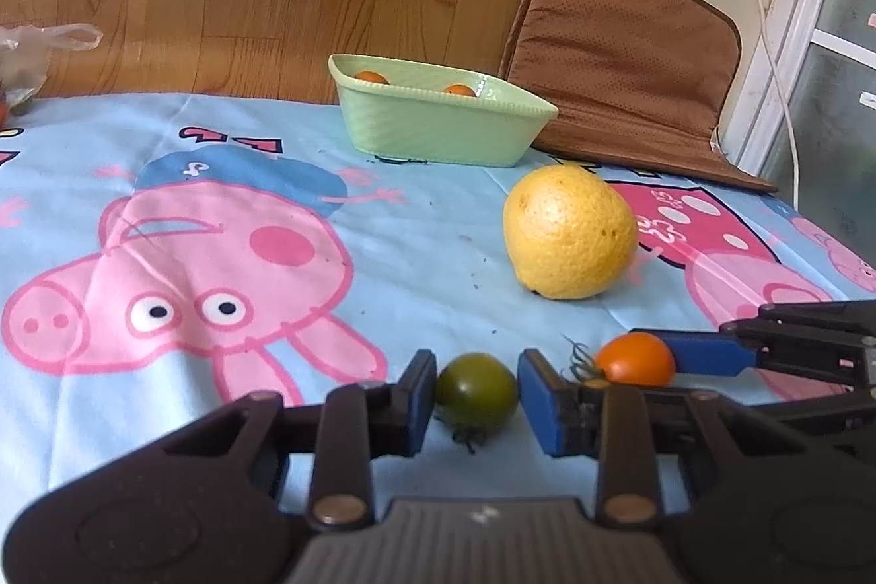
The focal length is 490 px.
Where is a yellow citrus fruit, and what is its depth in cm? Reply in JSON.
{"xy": [569, 230], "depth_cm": 20.7}
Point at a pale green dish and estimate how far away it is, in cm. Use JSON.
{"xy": [404, 119], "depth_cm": 32.8}
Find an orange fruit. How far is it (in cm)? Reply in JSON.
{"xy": [635, 358], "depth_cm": 17.8}
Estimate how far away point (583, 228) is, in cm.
20.7
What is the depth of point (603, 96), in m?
0.595
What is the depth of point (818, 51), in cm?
58.4
